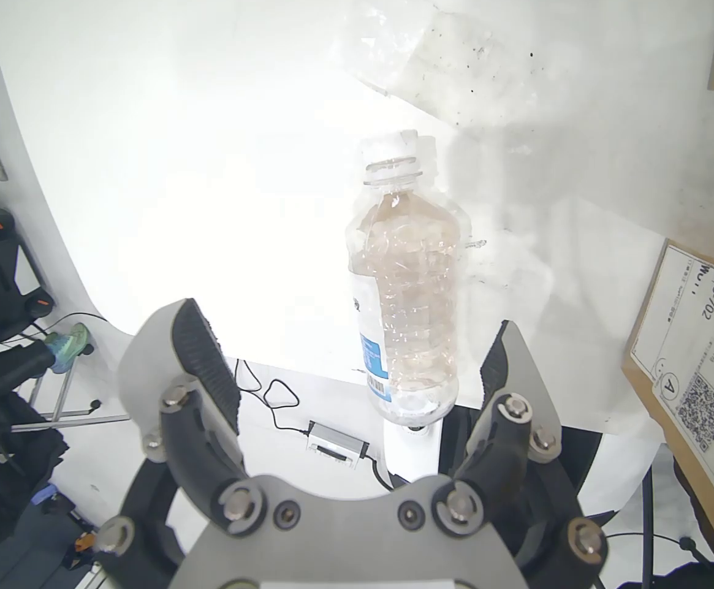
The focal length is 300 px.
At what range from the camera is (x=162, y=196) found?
9.78 inches

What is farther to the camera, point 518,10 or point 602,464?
point 602,464

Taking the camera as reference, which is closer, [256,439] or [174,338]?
[174,338]

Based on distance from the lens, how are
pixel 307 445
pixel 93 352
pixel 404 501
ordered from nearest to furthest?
1. pixel 404 501
2. pixel 307 445
3. pixel 93 352

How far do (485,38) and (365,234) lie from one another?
117 millimetres

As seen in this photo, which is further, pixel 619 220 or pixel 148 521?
pixel 619 220

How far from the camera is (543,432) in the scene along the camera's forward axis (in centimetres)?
7.9

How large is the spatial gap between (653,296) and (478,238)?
0.112 m

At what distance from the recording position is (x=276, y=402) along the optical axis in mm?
1325

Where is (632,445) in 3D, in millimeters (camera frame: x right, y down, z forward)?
(572, 312, 557)

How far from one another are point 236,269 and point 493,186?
21.2cm

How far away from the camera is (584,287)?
18.9 centimetres

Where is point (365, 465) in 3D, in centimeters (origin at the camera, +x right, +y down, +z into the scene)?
(4.1, 80.3, 132.6)

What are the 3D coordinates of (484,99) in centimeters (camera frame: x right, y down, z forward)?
(7.0, -10.7, 16.1)

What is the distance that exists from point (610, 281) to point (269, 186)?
0.241 metres

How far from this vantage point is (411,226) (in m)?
0.155

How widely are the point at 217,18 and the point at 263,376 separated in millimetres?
1261

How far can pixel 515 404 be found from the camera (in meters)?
0.082

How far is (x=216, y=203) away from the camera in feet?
0.776

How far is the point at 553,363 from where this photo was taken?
21.7cm

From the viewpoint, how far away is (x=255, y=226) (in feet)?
0.775

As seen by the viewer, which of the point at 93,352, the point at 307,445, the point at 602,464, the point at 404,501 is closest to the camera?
the point at 404,501

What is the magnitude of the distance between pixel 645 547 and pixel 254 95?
1313 millimetres
